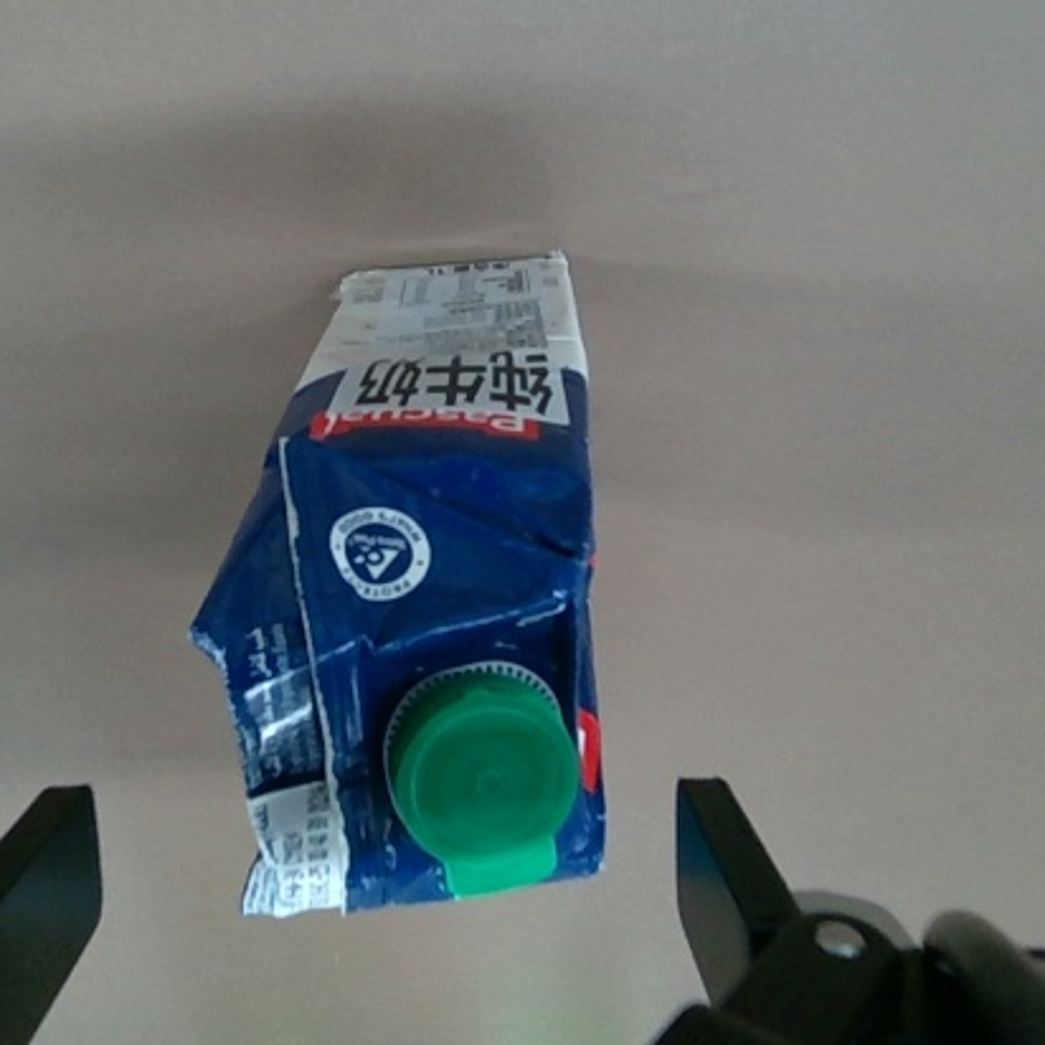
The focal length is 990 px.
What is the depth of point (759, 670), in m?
0.389
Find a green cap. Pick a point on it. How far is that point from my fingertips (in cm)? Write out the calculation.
Where the fingertips would meet: pixel (387, 797), depth ≈ 16.4 cm
Green cap: pixel (480, 782), depth ≈ 15.8 cm
Ahead = object depth - fingertip depth = 15.8 - 16.4 = -0.6 cm
Right of the fingertips ≈ 1.5 cm
Down from the fingertips ≈ -0.5 cm
Straight-line distance = √(ahead² + right² + down²) = √((-0.6)² + 1.5² + (-0.5)²) = 1.7 cm
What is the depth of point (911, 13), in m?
0.292
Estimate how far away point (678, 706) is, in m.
0.398
